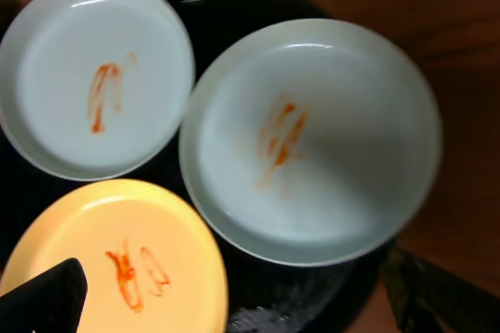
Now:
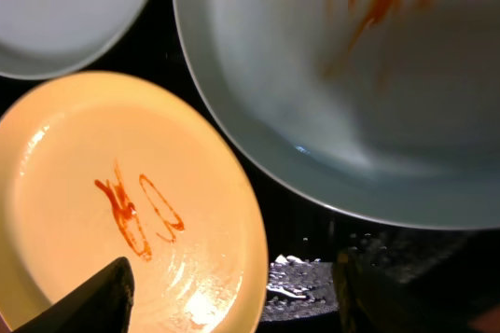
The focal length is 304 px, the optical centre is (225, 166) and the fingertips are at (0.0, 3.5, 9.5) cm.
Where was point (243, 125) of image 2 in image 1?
[215, 213]
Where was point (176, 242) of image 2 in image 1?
[162, 296]
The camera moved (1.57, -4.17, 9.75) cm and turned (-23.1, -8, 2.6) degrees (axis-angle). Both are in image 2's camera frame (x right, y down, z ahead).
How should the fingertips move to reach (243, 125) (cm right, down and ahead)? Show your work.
Match in image 1: (215, 213)
Lens distortion: small
With the camera's turn undone = (215, 213) rotated by (23.1, 8, -2.6) degrees = (258, 88)
Shift in y = 88 - 125 = -37 px
Pixels from centre = 88 - 166 = -78 px
Depth = (focal length · move down - pixels from centre · move ahead) / shift = (304 · (-4.17) - (-78) · 9.75) / (-37) = (-1267.68 - (-760.5)) / (-37) = -507.18 / (-37) = 13.7 cm
Right of the camera = (x - centre x) · depth / focal length = (243 - 225) · 13.7 / 304 = 0.8 cm
Down from the camera = (y - centre y) · depth / focal length = (125 - 166) · 13.7 / 304 = -1.8 cm
From the fingertips = (right, down, depth) - fingertips = (0.8, -1.8, 13.7) - (0.0, 3.5, 9.5) = (0.8, -5.3, 4.2) cm
Between the fingers? no
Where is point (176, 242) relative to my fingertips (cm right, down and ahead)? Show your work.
Match in image 1: (162, 296)
Lens distortion: small
With the camera's turn undone = (162, 296) rotated by (23.1, 8, -2.6) degrees = (212, 167)
Shift in y = 167 - 242 = -75 px
Pixels from centre = 167 - 166 = 1 px
Depth = (focal length · move down - pixels from centre · move ahead) / shift = (304 · (-4.17) - 1 · 9.75) / (-75) = (-1267.68 - 9.75) / (-75) = -1277.43 / (-75) = 17.0 cm
Right of the camera = (x - centre x) · depth / focal length = (176 - 225) · 17.0 / 304 = -2.7 cm
Down from the camera = (y - centre y) · depth / focal length = (242 - 166) · 17.0 / 304 = 4.2 cm
From the fingertips = (right, down, depth) - fingertips = (-2.7, 4.2, 17.0) - (0.0, 3.5, 9.5) = (-2.7, 0.7, 7.5) cm
Between the fingers? no
